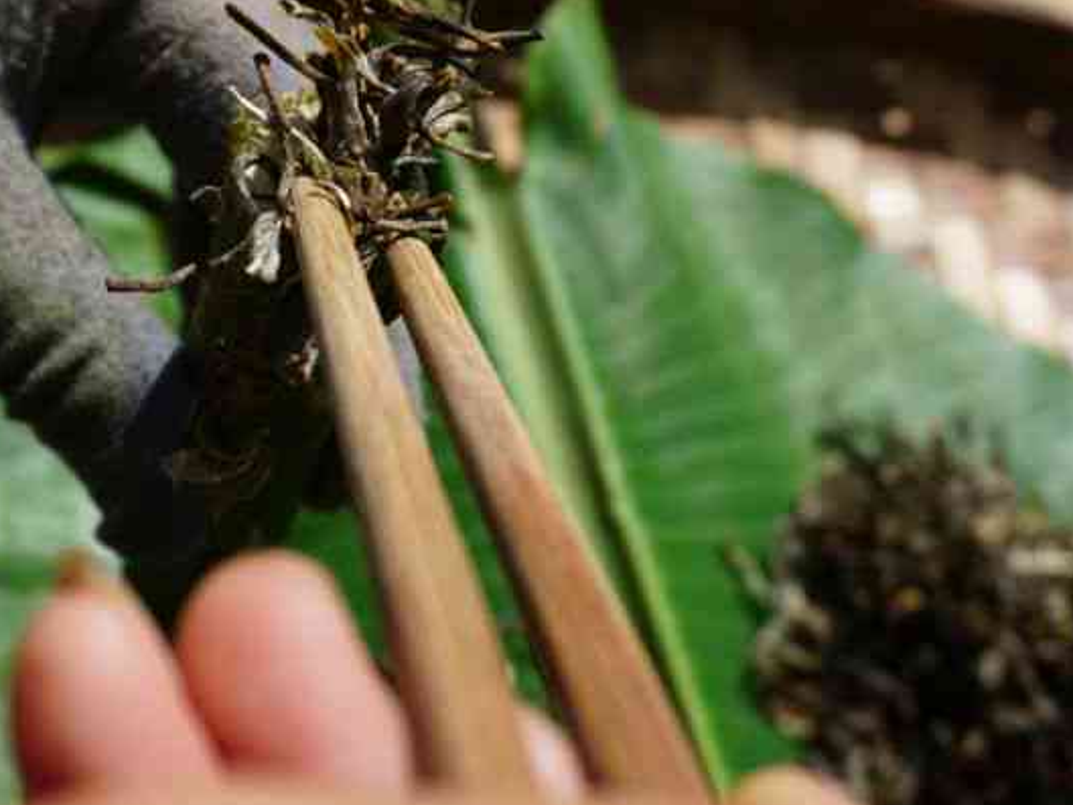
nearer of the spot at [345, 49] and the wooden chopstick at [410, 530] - The wooden chopstick at [410, 530]
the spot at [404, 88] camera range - 371mm
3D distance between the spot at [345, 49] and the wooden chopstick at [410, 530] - 106mm
